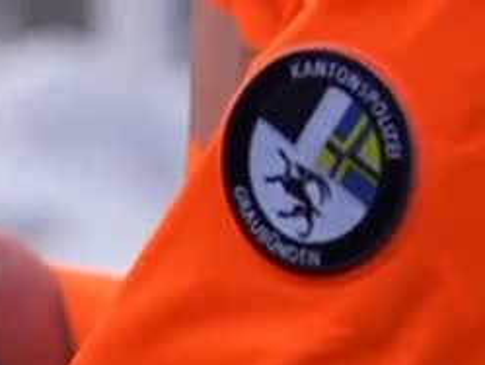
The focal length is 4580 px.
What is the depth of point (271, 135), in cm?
164.5
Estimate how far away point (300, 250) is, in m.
1.636
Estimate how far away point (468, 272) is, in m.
1.615
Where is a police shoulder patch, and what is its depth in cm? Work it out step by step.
Pixel: (318, 162)
Endpoints: (312, 51), (322, 274)
Span in the image = √((322 − 312)² + (274 − 51)²) = 223 px
Physical span ≈ 7.9 cm
Distance from the camera = focal length × physical span / span in the image = 4580 × 7.9 / 223 = 162.3 cm
